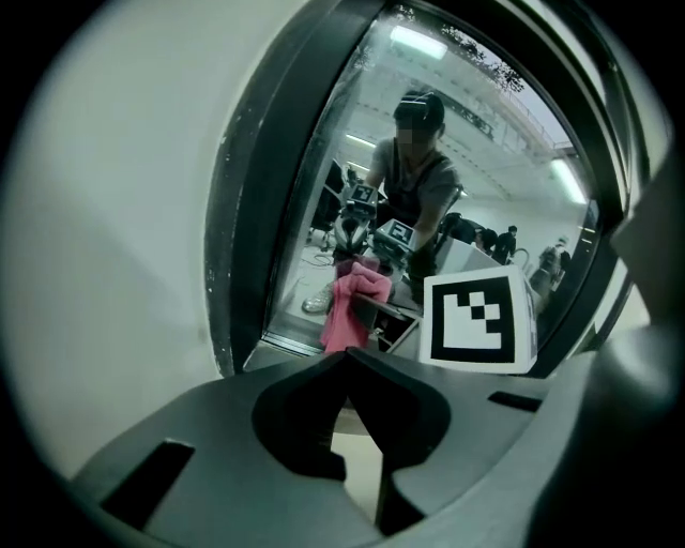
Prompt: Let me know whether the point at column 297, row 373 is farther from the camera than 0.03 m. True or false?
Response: true

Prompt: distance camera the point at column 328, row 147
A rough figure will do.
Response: Close to 26 cm.

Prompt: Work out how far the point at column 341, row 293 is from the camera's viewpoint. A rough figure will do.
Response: Roughly 21 cm from the viewpoint.

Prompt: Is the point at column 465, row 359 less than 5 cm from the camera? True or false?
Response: false

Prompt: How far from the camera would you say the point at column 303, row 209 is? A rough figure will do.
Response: Approximately 28 cm.

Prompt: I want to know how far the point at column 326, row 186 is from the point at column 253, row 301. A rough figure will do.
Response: Around 129 cm, point to point.

